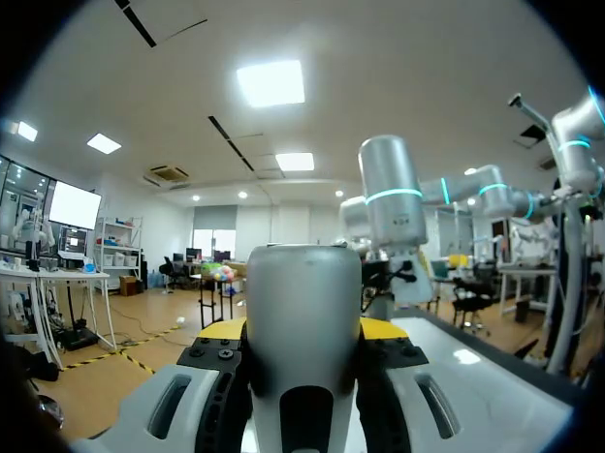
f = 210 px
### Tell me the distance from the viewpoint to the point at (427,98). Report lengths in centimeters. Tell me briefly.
The point at (427,98) appears at a camera distance of 161.8cm.

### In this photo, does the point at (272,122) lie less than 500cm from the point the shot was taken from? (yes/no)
yes

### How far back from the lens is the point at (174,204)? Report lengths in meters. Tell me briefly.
The point at (174,204) lies at roughly 5.070m from the camera.

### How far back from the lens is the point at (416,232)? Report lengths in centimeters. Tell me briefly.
The camera sees the point at (416,232) at a depth of 26.9cm.

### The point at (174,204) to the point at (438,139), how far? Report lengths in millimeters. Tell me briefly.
The real-world distance between the point at (174,204) and the point at (438,139) is approximately 6341mm.

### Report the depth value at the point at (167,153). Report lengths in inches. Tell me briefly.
The point at (167,153) lies at roughly 107.3in from the camera.

